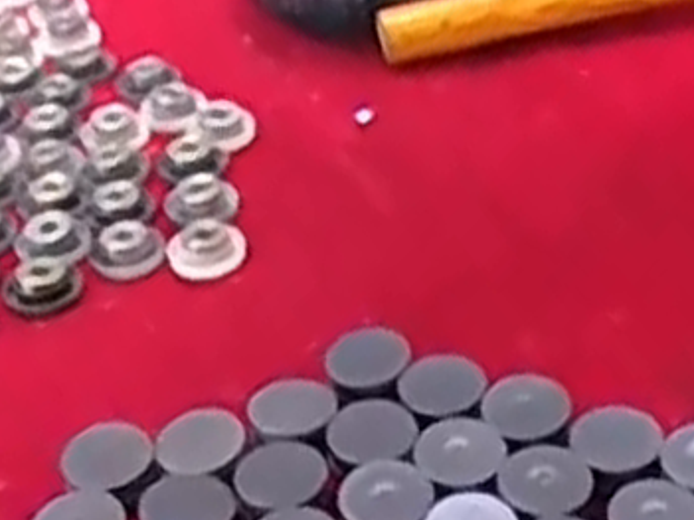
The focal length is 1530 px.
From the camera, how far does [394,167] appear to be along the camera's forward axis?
0.704 meters

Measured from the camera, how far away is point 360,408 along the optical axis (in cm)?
58.5

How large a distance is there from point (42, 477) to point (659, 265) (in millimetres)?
260

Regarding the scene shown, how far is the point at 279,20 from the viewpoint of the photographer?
0.857m

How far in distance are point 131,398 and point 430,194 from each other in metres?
0.163

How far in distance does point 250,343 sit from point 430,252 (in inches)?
3.32

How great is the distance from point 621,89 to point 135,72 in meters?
0.256

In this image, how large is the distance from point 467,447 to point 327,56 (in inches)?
12.92

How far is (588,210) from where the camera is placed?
651 millimetres

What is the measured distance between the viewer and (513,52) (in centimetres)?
80.6

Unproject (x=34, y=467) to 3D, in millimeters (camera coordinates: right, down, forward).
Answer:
(-116, 77, 581)

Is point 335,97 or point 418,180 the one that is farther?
point 335,97

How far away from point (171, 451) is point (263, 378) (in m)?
0.058

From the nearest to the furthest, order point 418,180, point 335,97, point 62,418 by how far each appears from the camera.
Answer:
point 62,418
point 418,180
point 335,97

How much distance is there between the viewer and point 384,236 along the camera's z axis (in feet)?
2.150

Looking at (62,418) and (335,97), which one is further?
(335,97)

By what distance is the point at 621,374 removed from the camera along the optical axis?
58.3 centimetres

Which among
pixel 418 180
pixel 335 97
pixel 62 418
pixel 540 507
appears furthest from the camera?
pixel 335 97

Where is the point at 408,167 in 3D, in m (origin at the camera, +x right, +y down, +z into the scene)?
(0.028, -0.043, 0.704)

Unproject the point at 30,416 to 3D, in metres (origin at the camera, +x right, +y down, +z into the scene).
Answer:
(-0.124, 0.061, 0.612)

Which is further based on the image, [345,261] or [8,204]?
[8,204]

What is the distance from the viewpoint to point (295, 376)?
0.611 meters

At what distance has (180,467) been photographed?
1.852 feet
